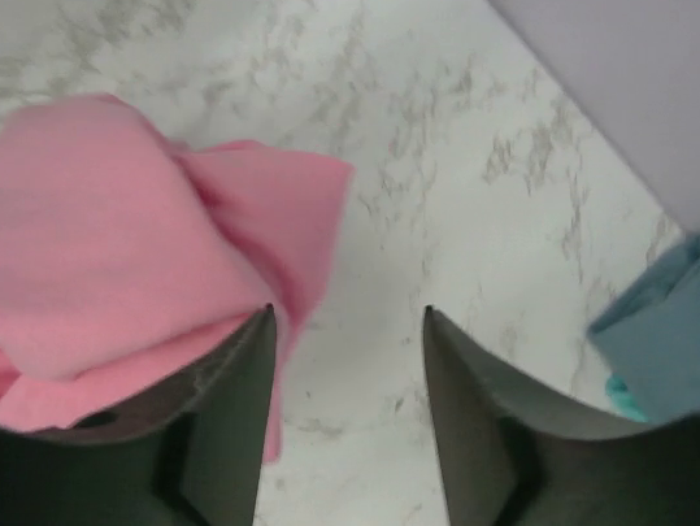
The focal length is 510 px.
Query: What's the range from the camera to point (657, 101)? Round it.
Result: About 45 cm from the camera.
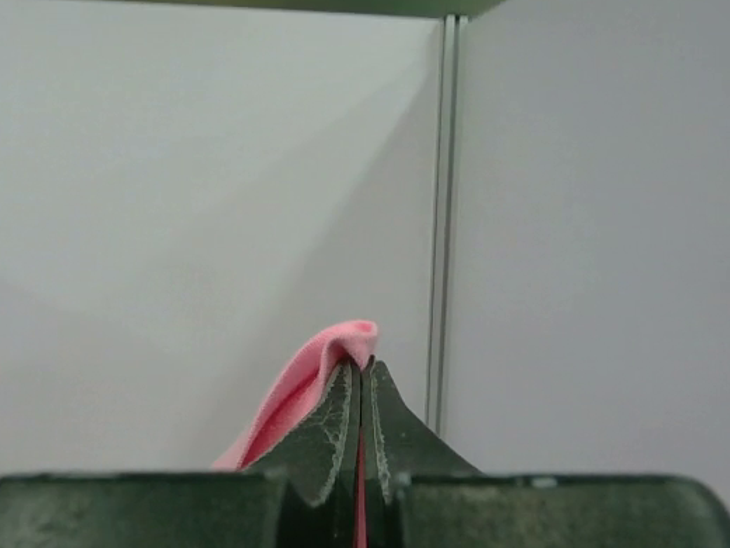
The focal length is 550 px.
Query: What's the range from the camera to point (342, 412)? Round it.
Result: About 10 cm from the camera.
